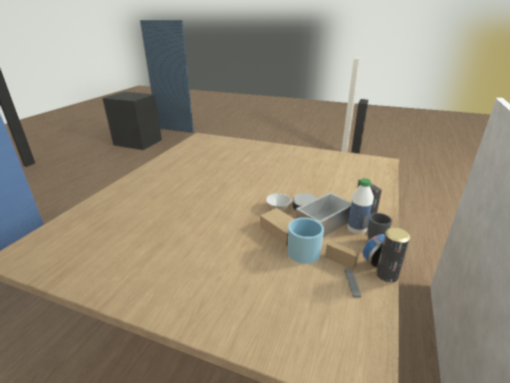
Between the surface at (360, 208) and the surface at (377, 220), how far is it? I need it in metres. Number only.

0.058

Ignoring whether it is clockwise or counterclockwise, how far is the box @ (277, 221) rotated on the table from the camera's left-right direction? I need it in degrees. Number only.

52

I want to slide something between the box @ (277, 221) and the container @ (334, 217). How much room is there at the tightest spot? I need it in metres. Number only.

0.024

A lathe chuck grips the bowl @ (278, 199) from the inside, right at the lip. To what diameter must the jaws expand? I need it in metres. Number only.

0.081

